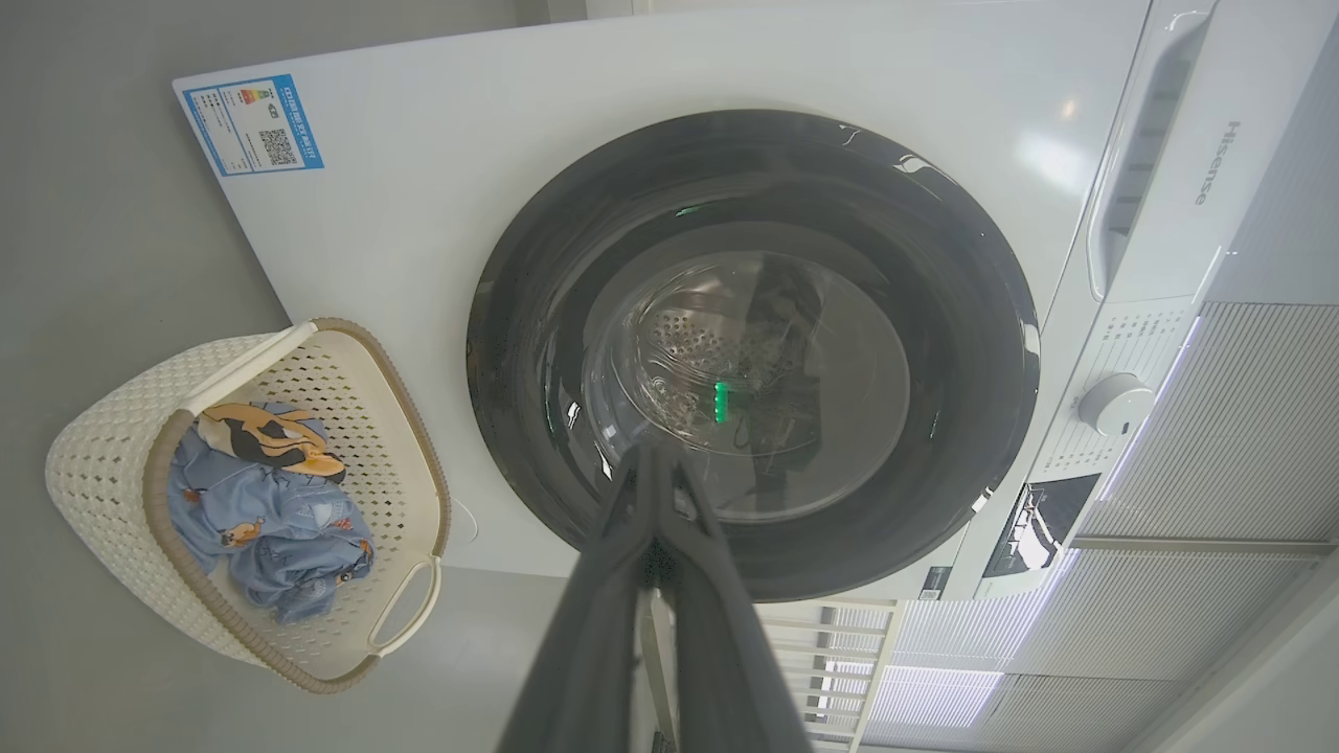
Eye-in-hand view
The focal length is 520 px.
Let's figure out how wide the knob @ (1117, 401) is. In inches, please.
1.8
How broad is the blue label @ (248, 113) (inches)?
2.6
